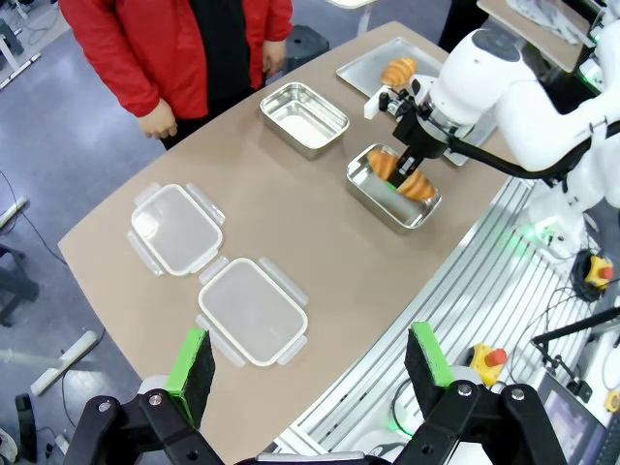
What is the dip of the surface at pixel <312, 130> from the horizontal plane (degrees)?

approx. 2°

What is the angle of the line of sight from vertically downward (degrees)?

approx. 24°

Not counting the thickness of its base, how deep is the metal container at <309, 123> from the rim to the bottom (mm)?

approx. 53 mm

